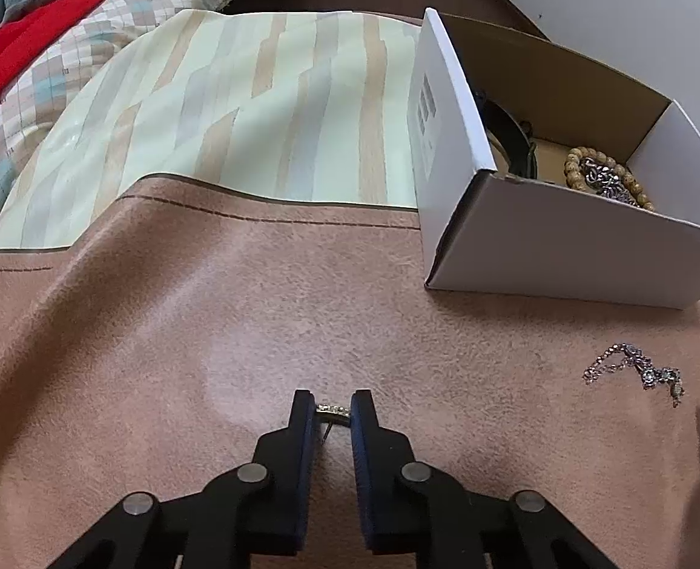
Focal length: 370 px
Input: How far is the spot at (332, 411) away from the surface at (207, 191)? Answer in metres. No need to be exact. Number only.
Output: 0.10
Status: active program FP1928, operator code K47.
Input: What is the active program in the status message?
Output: The active program is FP1928.
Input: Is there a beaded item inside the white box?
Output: Yes, a loop of tan beads is in the box.
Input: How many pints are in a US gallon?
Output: Eight pints
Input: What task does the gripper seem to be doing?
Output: Picking up and sorting jewellery
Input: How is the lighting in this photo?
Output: Fairly even, with a soft sheen on the brown surface
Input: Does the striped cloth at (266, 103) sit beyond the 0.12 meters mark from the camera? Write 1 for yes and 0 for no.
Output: 1
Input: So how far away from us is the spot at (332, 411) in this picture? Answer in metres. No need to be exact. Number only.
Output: 0.13
